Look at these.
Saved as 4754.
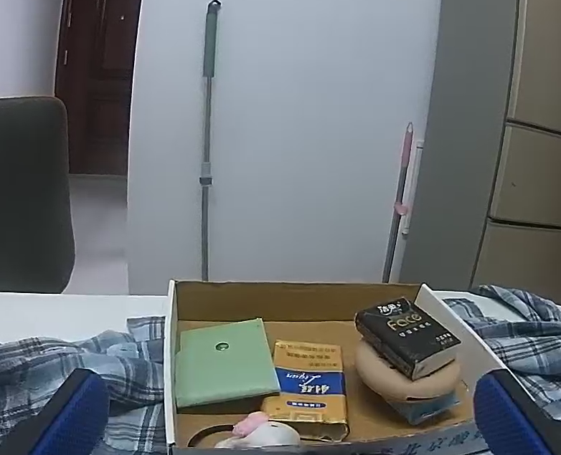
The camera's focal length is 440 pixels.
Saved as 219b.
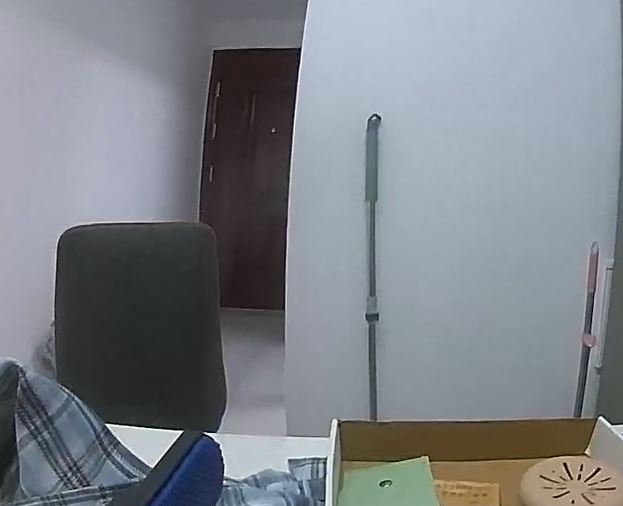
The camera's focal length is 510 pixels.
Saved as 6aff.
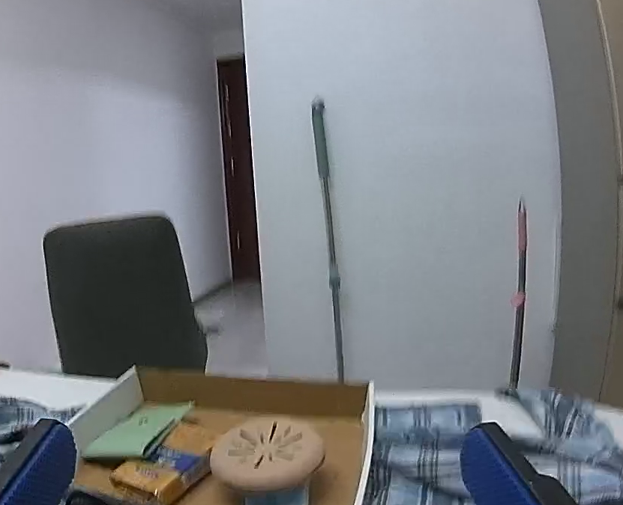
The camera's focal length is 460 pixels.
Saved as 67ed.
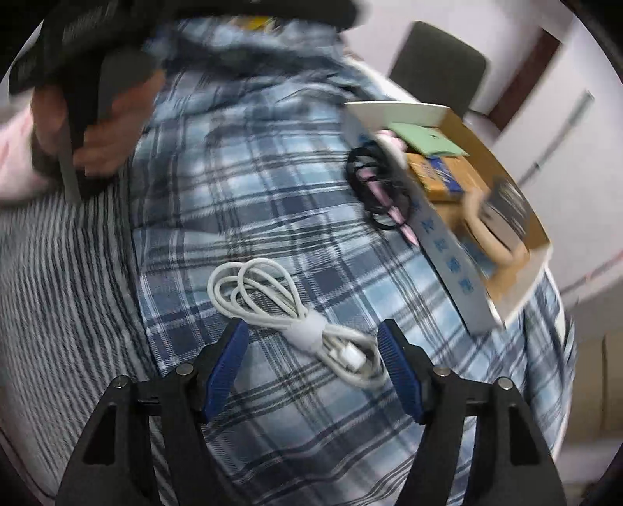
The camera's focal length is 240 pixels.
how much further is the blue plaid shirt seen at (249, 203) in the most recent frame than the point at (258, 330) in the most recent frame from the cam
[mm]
37

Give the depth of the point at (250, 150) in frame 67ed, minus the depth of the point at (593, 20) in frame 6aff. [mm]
-556

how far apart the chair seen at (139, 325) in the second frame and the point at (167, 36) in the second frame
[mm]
2867

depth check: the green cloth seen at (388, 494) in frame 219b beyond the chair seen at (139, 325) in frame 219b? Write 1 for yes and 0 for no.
0

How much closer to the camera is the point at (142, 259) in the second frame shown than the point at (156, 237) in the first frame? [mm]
428

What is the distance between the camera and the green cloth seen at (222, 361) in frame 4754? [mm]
306

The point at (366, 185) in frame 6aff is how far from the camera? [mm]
1390

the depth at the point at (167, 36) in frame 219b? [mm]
3261

